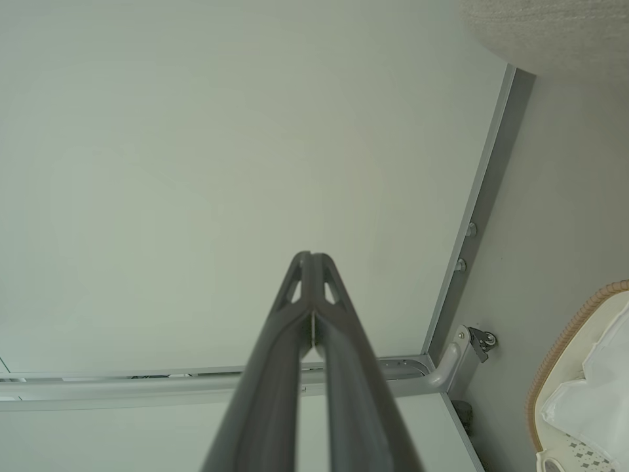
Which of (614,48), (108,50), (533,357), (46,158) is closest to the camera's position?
(614,48)

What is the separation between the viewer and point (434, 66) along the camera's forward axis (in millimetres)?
568

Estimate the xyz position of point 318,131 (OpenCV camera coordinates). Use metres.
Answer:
(0.008, -0.198, 0.607)

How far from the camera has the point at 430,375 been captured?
0.82 meters

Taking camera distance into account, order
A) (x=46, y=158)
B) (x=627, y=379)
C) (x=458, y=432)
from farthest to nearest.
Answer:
1. (x=458, y=432)
2. (x=46, y=158)
3. (x=627, y=379)

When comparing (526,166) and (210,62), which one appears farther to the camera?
(526,166)

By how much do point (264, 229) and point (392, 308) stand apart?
1.328 ft

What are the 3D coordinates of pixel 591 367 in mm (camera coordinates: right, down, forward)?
(345, 163, 398)

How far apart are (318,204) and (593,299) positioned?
0.46 meters

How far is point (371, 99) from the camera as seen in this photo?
1.929 feet

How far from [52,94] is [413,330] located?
0.96 m

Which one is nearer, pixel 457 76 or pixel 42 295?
pixel 457 76

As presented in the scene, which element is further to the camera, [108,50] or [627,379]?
[108,50]

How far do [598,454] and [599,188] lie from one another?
37.7 centimetres

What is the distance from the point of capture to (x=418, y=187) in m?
0.69

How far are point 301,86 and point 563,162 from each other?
18.71 inches

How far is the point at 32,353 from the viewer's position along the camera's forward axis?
0.78 meters

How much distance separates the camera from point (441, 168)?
0.67 m

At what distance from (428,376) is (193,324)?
611 mm

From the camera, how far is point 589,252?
51.5 centimetres

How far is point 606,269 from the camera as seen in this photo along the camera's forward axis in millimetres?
488

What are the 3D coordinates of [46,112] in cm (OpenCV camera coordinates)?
(-46.5, -21.5, 52.3)

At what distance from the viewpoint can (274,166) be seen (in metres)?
0.63
